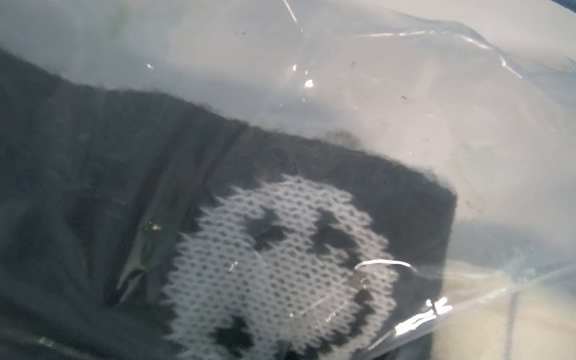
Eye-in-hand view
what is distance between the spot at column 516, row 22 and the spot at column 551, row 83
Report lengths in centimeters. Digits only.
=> 5.0
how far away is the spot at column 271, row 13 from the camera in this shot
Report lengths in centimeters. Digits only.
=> 14.9
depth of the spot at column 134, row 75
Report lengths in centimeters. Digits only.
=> 11.8
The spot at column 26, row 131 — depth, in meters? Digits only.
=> 0.094
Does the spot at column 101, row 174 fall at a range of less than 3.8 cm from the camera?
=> No.
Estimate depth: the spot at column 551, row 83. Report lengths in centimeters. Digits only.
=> 22.7
